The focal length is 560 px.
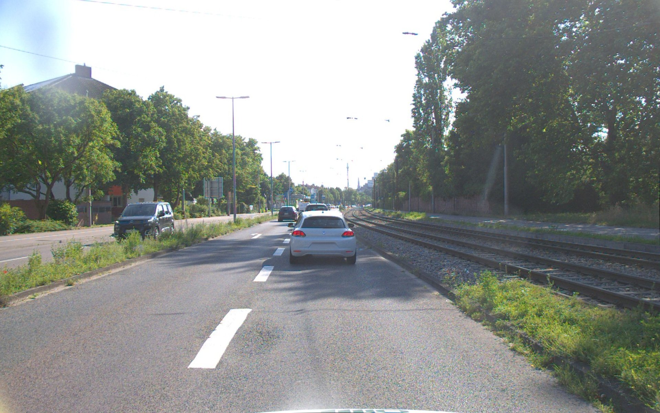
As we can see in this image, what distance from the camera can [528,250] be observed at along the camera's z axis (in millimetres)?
16504

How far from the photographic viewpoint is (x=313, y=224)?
46.5ft

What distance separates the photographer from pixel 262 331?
697 cm

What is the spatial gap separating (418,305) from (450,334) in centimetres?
188

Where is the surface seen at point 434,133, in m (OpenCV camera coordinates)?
(13.05, -8.73, 73.10)

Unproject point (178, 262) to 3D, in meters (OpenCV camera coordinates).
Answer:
(-4.46, 1.61, 15.82)

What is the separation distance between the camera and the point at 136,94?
2107 inches

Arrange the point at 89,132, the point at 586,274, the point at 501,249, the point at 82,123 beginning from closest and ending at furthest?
the point at 586,274, the point at 501,249, the point at 82,123, the point at 89,132

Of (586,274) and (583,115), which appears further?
(583,115)

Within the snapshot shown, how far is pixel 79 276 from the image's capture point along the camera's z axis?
11.6 meters

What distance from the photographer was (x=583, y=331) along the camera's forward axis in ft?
18.9

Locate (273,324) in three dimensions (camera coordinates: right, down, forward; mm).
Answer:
(-822, 1528, 7320)

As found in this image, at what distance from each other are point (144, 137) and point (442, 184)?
32.5 meters

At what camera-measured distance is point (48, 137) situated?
33.8 m

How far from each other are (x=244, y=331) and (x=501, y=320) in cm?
327

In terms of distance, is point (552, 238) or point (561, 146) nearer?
point (552, 238)

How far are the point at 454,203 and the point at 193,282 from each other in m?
51.1

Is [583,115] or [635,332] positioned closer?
[635,332]

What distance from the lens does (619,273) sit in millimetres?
11194

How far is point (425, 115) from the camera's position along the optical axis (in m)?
72.2

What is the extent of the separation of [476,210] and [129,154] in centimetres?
3354

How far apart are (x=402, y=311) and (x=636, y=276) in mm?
5428

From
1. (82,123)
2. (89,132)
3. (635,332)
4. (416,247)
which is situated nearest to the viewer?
(635,332)
